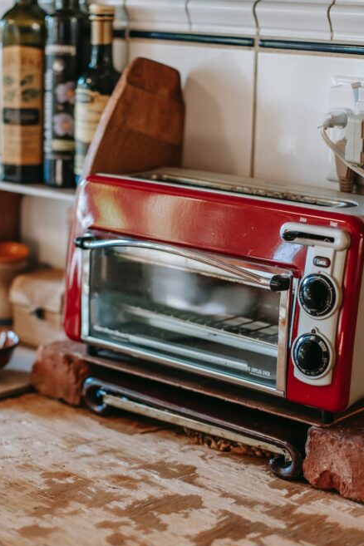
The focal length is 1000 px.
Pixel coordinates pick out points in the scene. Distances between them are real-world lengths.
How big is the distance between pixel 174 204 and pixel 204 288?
123mm

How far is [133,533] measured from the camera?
1138 millimetres

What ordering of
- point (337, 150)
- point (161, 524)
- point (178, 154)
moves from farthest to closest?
point (178, 154) > point (337, 150) > point (161, 524)

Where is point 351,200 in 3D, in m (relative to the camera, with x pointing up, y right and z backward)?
(0.10, 0.23, -1.35)

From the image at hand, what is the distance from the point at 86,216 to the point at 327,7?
463 millimetres

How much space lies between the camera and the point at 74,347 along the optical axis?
5.14ft

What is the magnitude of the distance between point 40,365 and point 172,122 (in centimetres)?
45

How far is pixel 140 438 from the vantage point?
143 cm

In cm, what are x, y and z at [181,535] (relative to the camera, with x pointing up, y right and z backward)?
(-30, 0, -114)

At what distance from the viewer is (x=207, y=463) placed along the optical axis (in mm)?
1350

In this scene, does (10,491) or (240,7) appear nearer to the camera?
(10,491)

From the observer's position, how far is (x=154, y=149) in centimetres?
161

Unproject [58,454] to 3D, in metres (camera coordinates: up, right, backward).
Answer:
(-0.25, -0.17, -1.36)

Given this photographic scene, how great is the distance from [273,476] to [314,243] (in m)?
0.32

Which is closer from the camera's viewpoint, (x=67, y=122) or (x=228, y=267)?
(x=228, y=267)

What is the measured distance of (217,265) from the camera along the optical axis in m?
1.31

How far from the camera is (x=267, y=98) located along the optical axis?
5.13ft

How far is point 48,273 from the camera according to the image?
1.85m

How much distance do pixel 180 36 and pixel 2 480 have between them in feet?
2.61

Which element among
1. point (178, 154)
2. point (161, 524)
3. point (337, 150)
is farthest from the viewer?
point (178, 154)

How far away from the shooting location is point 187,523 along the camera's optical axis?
1170 mm

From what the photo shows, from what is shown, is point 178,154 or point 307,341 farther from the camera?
point 178,154

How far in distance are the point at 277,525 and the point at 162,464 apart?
214mm
